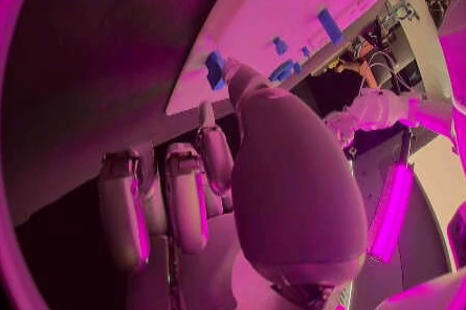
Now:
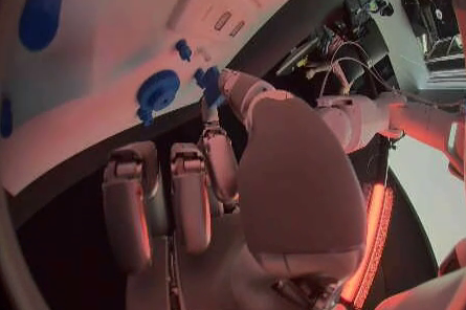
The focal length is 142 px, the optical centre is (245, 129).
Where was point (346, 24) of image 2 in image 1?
[377, 36]
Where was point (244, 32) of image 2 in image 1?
[323, 44]
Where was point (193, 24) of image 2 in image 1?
[316, 40]
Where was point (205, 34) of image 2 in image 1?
[315, 45]
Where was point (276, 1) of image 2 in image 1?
[342, 29]
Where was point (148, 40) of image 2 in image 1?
[300, 43]
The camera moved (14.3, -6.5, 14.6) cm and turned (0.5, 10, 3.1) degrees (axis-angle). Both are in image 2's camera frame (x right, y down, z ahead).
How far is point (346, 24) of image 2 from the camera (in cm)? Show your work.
In image 1: (377, 36)
Lens distortion: too large to triangulate
Depth ≈ 43.7 cm
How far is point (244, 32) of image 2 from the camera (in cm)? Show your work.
In image 1: (323, 44)
Lens distortion: too large to triangulate
Depth ≈ 21.2 cm
